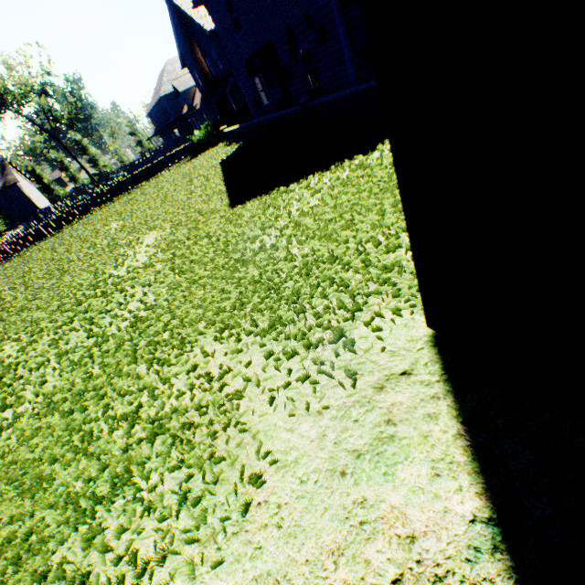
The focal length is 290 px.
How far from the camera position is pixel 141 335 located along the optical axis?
171 inches

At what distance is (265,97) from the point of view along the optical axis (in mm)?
19844

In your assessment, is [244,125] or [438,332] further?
[244,125]

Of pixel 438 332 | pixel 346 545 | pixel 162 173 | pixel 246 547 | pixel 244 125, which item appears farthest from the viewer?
pixel 162 173

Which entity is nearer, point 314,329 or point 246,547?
point 246,547

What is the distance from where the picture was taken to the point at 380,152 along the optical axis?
6.07 m

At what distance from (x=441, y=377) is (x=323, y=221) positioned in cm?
318

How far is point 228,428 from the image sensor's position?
8.27 feet

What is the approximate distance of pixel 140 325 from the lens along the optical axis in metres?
4.52

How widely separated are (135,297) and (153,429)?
352 centimetres

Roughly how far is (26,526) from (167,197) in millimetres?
12889

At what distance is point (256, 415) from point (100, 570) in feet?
4.72

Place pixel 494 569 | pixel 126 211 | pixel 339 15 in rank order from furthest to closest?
pixel 126 211
pixel 339 15
pixel 494 569

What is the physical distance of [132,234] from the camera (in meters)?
10.3

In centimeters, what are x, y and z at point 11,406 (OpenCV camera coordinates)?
(-415, 168, 432)

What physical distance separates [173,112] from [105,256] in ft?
163

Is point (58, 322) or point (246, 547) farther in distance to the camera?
point (58, 322)

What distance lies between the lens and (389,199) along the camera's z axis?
14.4 feet

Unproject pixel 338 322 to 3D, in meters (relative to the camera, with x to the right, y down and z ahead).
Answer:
(0.46, 0.30, 2.91)

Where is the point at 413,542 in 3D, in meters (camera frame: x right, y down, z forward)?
(0.63, 1.30, 1.52)

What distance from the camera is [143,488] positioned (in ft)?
7.79

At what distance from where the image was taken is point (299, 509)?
184 cm

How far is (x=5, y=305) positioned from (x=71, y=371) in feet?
26.0
